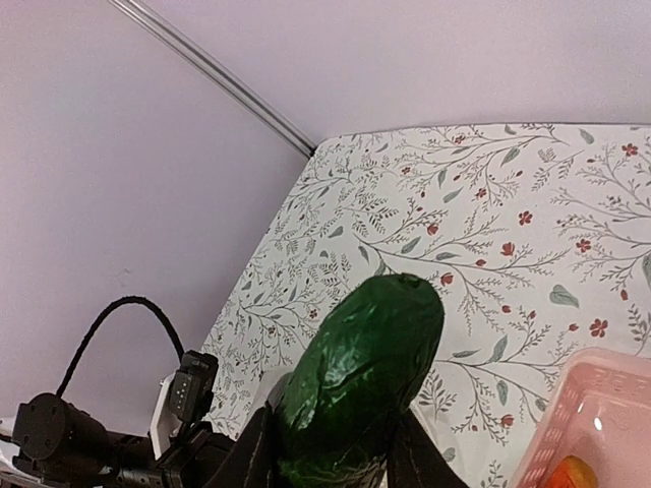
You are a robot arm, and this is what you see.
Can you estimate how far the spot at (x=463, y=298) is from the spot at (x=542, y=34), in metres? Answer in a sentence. The real-world distance between the spot at (x=542, y=34) and the spot at (x=463, y=298) is approximately 0.293 metres.
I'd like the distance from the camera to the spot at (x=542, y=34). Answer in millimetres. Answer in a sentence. The spot at (x=542, y=34) is at a depth of 265 millimetres.
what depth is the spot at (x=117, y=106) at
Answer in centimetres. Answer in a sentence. The spot at (x=117, y=106) sits 54.9 centimetres from the camera.
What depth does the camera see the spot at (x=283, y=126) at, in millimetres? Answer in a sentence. Measured from the camera, the spot at (x=283, y=126) is 746 millimetres away.
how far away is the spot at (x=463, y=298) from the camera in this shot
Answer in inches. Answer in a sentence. The spot at (x=463, y=298) sits 13.2 inches from the camera.
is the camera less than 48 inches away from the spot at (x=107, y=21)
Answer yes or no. Yes
